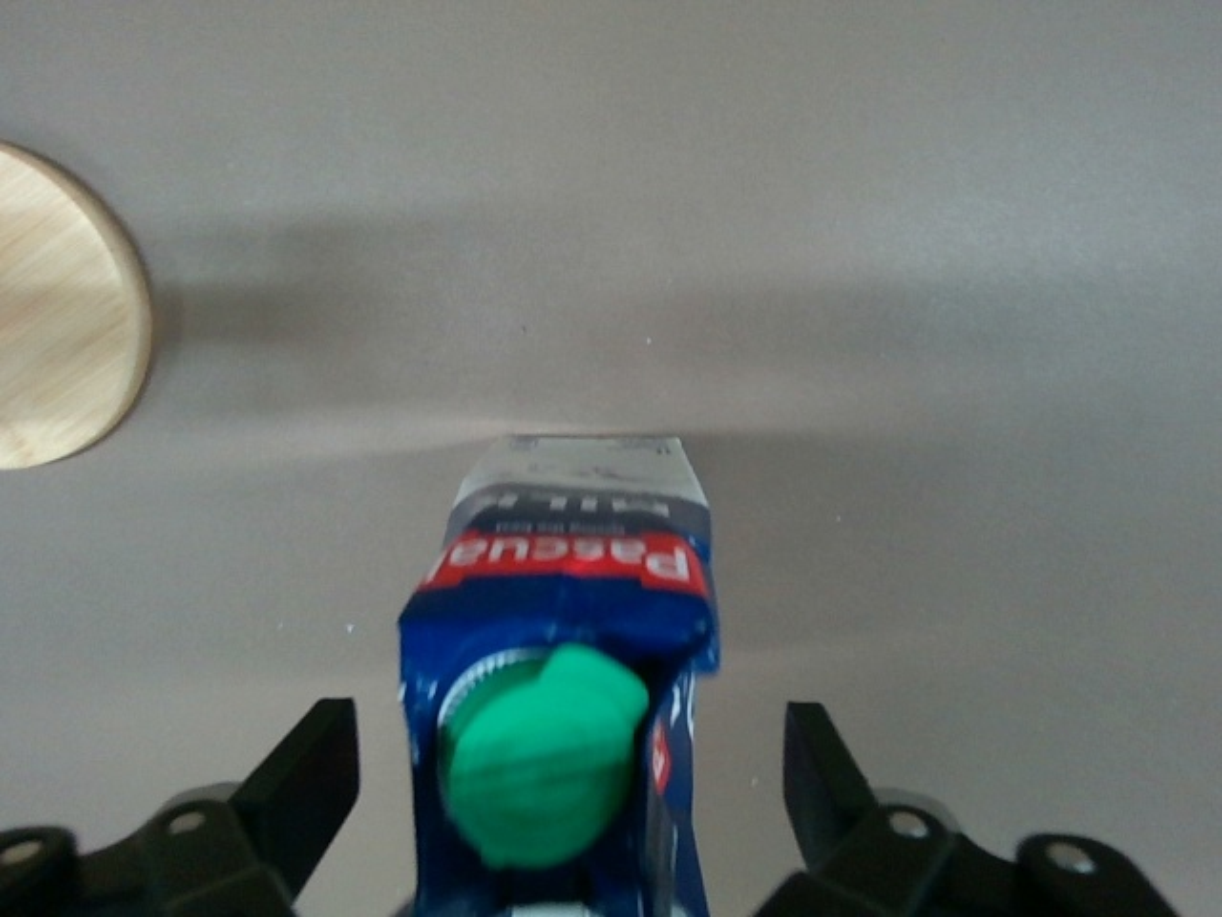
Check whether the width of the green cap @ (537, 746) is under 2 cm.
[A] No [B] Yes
[A]

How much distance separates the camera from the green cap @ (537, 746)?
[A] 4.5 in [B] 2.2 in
[A]

